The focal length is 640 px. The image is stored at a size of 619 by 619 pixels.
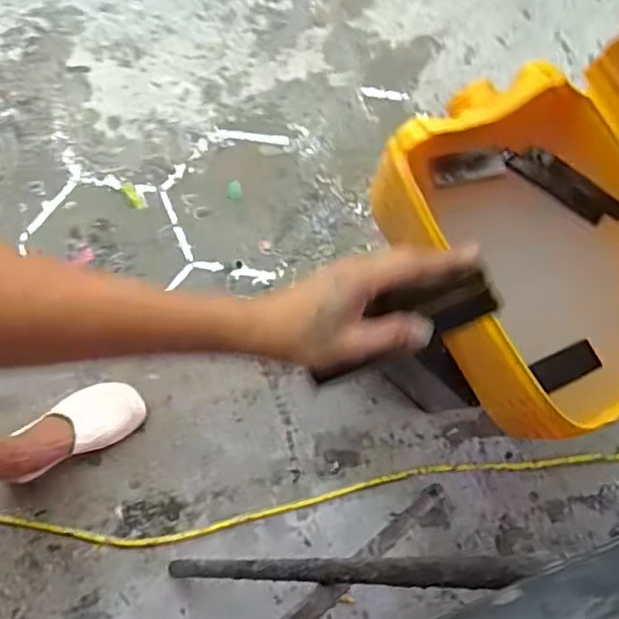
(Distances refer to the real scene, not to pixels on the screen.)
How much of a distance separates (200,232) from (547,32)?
84.1cm

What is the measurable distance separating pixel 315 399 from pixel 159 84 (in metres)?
0.71

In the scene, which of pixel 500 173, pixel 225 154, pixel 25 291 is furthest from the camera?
pixel 225 154

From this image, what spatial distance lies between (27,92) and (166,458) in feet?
2.56

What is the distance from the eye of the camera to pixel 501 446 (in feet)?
3.87

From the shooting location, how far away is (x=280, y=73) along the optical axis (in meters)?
1.31

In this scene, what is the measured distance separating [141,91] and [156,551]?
0.88 metres

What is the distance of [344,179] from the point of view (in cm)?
125.3

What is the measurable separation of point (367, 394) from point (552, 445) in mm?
350

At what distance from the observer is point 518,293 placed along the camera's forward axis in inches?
29.51

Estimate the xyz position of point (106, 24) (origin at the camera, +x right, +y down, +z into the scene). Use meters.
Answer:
(-0.420, -0.590, 1.323)

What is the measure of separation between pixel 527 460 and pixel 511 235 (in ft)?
1.87

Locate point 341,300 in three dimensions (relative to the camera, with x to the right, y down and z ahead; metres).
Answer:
(0.021, -0.006, 0.425)

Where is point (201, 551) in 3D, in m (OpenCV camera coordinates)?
(-0.186, 0.417, 1.110)

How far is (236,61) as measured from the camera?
4.317ft

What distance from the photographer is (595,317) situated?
0.75 m

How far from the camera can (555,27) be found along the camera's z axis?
4.607 ft

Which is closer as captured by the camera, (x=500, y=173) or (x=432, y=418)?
(x=500, y=173)

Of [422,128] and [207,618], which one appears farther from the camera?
[207,618]

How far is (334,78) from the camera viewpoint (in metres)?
1.31

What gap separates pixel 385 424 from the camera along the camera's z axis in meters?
1.17

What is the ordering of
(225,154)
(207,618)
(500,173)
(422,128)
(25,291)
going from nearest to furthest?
(25,291)
(422,128)
(500,173)
(207,618)
(225,154)

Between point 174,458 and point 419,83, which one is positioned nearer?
point 174,458
